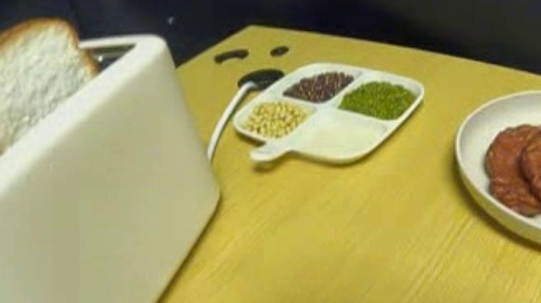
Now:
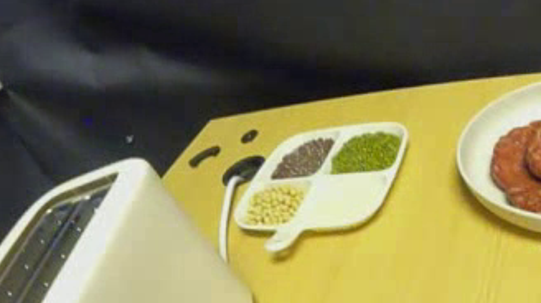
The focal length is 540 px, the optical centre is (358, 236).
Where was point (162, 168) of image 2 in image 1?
[184, 54]
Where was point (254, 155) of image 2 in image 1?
[276, 69]
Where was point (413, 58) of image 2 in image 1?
[462, 29]
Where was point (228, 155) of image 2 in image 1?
[252, 62]
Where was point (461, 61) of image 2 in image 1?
[506, 47]
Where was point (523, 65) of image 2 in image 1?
out of view
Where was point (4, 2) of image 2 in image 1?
out of view
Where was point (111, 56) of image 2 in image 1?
out of view
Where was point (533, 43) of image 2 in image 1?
out of view
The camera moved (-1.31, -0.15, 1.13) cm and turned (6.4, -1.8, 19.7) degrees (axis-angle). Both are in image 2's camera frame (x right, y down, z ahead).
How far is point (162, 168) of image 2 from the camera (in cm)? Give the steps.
Same point in image 1: (184, 54)
Lens distortion: too large to triangulate
Estimated depth: about 91.3 cm
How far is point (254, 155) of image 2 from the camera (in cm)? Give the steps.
Same point in image 1: (276, 69)
Lens distortion: too large to triangulate
Estimated depth: about 62.2 cm
